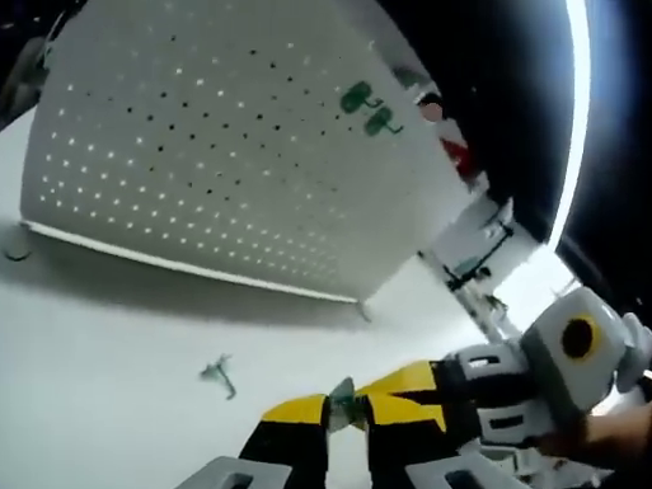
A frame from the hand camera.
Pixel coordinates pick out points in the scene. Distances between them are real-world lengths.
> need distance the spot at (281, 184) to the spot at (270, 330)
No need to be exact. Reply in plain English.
It comes to 21 centimeters.
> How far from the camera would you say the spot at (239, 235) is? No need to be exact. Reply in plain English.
Somewhere near 36 centimeters.
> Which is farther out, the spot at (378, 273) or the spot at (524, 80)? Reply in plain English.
The spot at (524, 80) lies farther out.
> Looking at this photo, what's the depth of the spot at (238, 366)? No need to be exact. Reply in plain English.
The depth is 29 centimeters.
